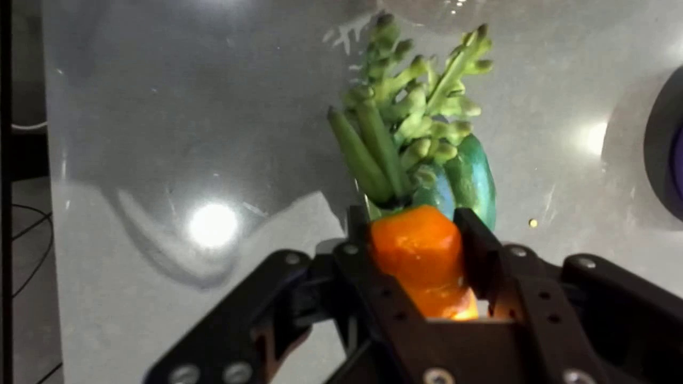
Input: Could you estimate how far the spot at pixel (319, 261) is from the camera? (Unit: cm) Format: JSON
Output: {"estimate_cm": 12.7}
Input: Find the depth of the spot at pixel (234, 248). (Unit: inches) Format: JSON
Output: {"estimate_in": 11.3}
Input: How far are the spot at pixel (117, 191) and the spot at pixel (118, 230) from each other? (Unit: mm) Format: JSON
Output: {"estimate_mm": 28}
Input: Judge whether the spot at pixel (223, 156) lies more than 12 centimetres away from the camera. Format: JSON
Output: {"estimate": true}
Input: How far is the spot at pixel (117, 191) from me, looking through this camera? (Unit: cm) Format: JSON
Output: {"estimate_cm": 27.7}
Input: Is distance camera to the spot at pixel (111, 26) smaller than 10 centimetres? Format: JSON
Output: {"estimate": false}
